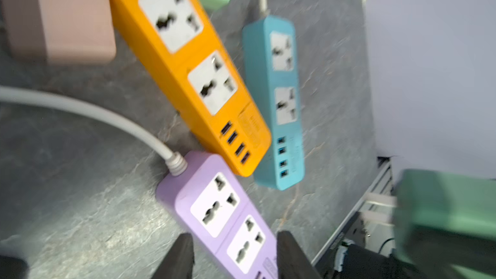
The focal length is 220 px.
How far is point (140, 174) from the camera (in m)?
0.157
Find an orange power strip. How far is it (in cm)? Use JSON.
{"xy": [161, 21], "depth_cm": 13.7}
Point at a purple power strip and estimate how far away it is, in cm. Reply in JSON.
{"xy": [204, 196], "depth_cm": 15.6}
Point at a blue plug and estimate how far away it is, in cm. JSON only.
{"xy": [269, 36], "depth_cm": 20.4}
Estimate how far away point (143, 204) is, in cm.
15.8
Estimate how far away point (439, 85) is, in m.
0.432
